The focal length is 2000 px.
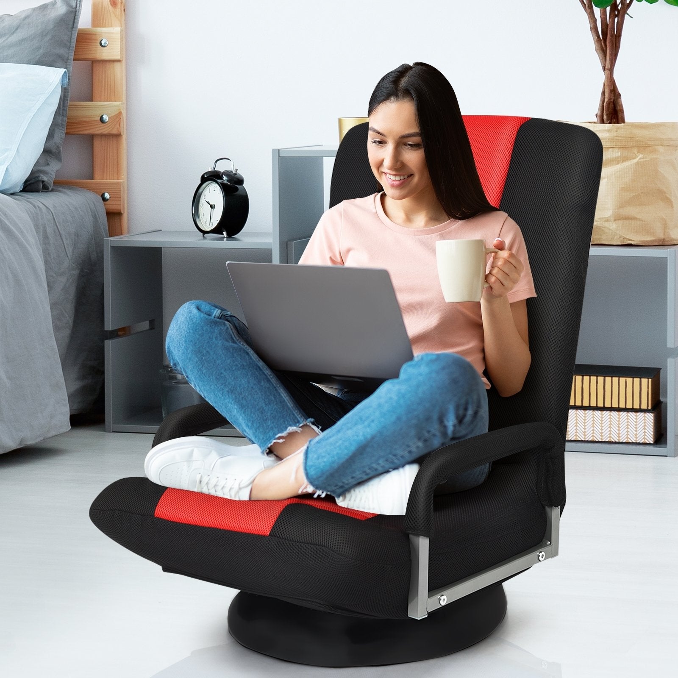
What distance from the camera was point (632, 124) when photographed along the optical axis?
5270mm

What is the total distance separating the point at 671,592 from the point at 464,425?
1.09 m

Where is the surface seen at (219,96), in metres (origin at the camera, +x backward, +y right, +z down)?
(-6.61, -0.39, -0.80)

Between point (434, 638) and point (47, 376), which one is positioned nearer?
point (434, 638)

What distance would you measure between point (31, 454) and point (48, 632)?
2.35 m

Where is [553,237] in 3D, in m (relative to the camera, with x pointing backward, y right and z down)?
(-3.22, 0.34, -0.16)

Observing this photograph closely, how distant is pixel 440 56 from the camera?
6240mm

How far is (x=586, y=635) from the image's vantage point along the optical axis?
128 inches

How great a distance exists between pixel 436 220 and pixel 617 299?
2916 mm

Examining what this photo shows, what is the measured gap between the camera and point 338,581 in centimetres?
256

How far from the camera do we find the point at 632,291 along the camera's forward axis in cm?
608

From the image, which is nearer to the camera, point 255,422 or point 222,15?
point 255,422

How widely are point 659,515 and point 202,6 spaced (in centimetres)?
279

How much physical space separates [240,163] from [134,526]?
12.7ft

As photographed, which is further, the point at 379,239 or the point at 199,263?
the point at 199,263

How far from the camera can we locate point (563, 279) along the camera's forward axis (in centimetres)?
317

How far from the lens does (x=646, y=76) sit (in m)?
5.97

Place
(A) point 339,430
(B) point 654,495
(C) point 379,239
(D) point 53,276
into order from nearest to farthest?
1. (A) point 339,430
2. (C) point 379,239
3. (B) point 654,495
4. (D) point 53,276

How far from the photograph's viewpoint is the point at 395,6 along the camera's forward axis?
627 cm

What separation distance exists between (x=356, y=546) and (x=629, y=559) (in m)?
1.52

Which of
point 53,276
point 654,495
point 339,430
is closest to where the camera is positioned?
point 339,430

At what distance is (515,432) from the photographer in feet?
9.15

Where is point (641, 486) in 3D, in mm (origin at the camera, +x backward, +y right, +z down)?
(-4961, 749, 364)
